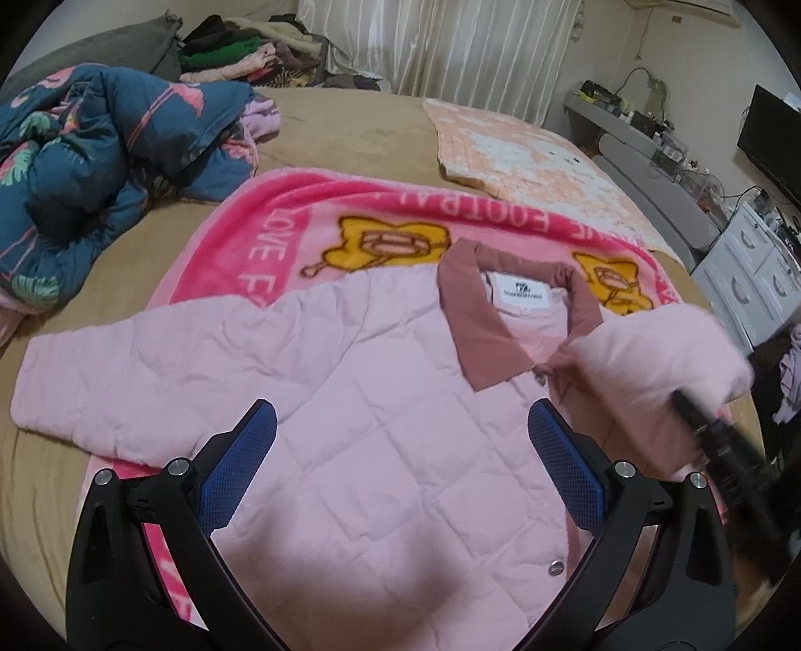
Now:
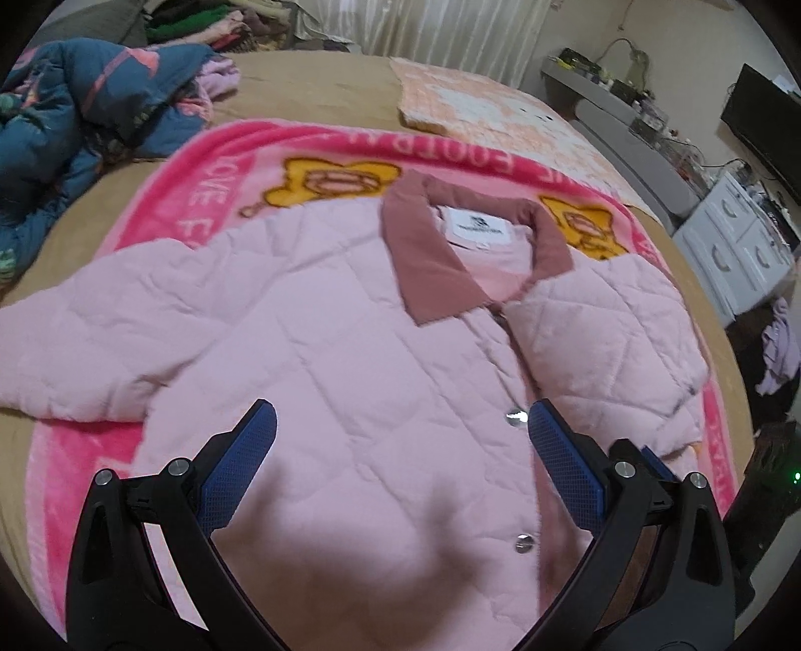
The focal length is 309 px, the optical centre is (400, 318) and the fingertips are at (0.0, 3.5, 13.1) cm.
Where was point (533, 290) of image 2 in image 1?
[570, 351]
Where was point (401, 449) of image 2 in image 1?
[461, 495]
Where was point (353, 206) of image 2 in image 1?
[413, 276]
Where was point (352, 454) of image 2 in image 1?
[422, 500]
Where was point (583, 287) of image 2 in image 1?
[613, 344]
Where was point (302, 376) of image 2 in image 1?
[380, 436]
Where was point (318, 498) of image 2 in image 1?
[394, 536]
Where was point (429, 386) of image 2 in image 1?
[485, 442]
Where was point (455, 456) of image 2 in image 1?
[504, 499]
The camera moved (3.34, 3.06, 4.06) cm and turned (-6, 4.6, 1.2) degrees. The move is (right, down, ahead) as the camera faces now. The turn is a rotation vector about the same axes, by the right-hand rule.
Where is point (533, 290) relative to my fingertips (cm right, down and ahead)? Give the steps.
Match in image 1: (570, 351)
Lens distortion: too large to triangulate
Depth ≈ 24.4 cm
Right of the camera ≈ 11.4 cm
Down from the camera ≈ -2.4 cm
Offset = (right, down, depth) - fingertips = (11.4, -2.4, 24.4) - (0.0, 3.5, 13.1) = (11.4, -5.9, 11.3) cm
Between the fingers? no
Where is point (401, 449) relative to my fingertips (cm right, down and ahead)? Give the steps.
Match in image 1: (461, 495)
Lens distortion: too large to triangulate
Depth ≈ 18.7 cm
Right of the camera ≈ 0.1 cm
Down from the camera ≈ 8.5 cm
Offset = (right, down, depth) - fingertips = (0.1, 8.5, 18.7) - (0.0, 3.5, 13.1) = (0.1, 5.0, 5.6) cm
Between the fingers? no
